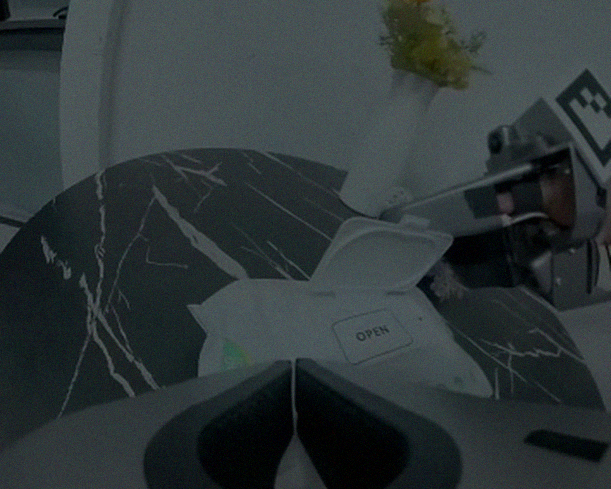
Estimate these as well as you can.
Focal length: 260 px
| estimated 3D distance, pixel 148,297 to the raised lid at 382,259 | 16.8 centimetres |
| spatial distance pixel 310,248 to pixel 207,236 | 11.7 centimetres |
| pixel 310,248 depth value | 30.2 centimetres |
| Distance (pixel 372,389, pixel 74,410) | 15.7 centimetres |
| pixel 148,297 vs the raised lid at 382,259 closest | the raised lid at 382,259 |
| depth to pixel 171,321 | 16.7 centimetres |
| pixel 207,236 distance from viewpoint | 25.7 centimetres |
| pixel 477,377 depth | 14.9 centimetres |
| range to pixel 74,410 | 9.9 centimetres |
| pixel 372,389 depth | 8.2 centimetres |
